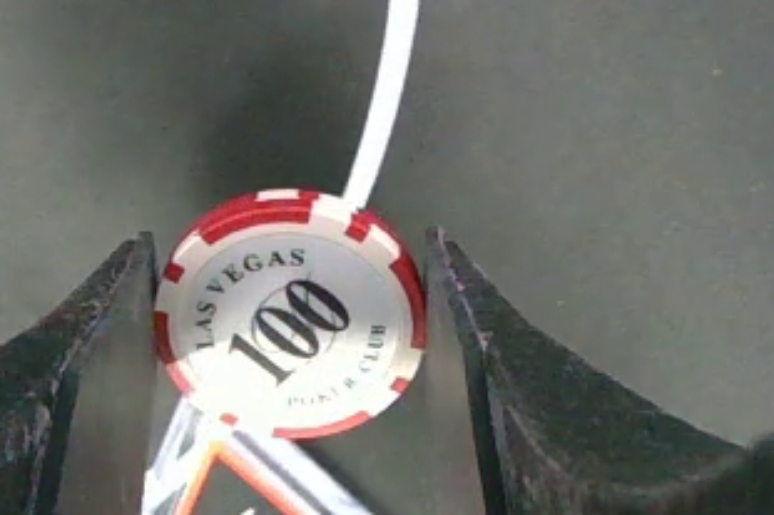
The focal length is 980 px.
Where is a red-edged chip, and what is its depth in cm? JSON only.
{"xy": [292, 337], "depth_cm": 13.8}
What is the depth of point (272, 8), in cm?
16.1
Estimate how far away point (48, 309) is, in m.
0.177
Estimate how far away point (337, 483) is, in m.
0.196
